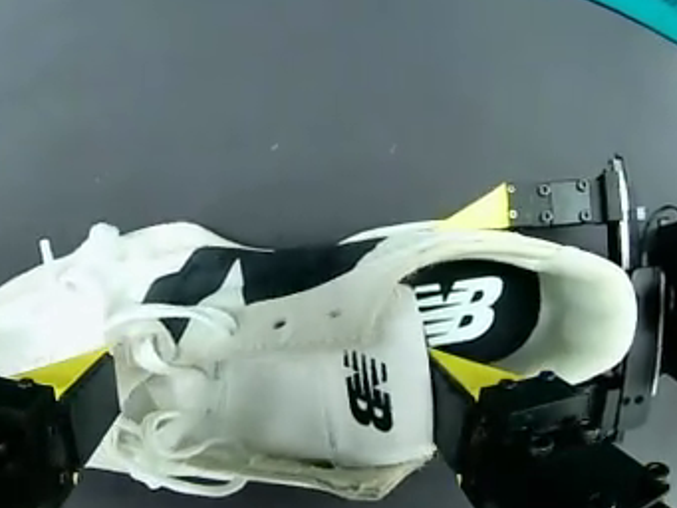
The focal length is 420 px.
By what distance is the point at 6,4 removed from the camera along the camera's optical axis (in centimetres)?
17.3

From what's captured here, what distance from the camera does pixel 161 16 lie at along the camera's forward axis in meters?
0.20

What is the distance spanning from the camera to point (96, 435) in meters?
0.09

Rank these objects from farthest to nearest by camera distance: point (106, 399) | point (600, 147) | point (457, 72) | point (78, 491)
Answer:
point (600, 147) > point (457, 72) > point (78, 491) > point (106, 399)

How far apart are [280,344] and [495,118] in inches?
8.42

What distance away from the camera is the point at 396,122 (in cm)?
23.3

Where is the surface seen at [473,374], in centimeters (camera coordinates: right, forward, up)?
(3.5, 10.0, -3.1)

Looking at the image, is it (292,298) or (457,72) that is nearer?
(292,298)

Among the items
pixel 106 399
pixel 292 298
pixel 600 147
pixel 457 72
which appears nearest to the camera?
pixel 106 399

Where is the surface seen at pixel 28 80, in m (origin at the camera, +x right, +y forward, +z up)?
(-0.178, 0.179, 0.098)

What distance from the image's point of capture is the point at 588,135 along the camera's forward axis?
27.5cm

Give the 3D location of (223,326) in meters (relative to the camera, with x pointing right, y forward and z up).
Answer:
(-0.034, 0.121, -0.022)

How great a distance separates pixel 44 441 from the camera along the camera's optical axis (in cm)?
6.0

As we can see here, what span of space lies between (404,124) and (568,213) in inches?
4.27

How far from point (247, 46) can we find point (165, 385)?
18.6 cm

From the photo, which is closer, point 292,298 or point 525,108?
point 292,298

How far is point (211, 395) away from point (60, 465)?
0.06m

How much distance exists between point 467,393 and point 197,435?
0.258 feet

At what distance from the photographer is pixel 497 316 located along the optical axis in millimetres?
189

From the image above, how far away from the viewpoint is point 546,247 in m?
0.14

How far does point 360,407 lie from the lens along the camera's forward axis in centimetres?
10.9

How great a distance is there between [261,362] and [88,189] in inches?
5.71
